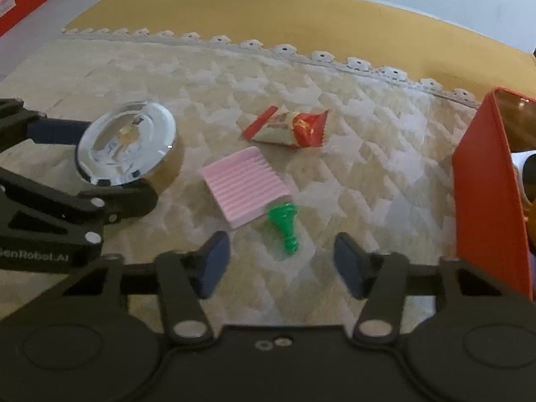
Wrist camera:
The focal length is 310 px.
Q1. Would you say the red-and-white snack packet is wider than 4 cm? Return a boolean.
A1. false

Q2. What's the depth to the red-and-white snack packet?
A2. 19 cm.

